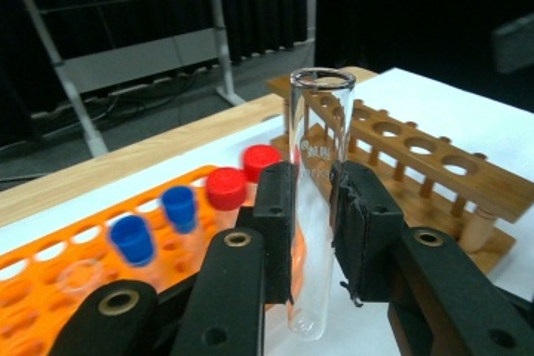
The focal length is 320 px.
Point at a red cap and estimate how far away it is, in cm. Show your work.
Pixel: (224, 186)
Edges: (206, 189), (245, 189)
Span in pixels = 245 - 206 = 39 px
True span ~ 1.7 cm
Depth = focal length * true span / span in pixels = 320 * 1.7 / 39 = 13.9 cm
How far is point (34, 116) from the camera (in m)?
1.788
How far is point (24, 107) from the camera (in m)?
1.278
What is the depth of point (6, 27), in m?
1.558
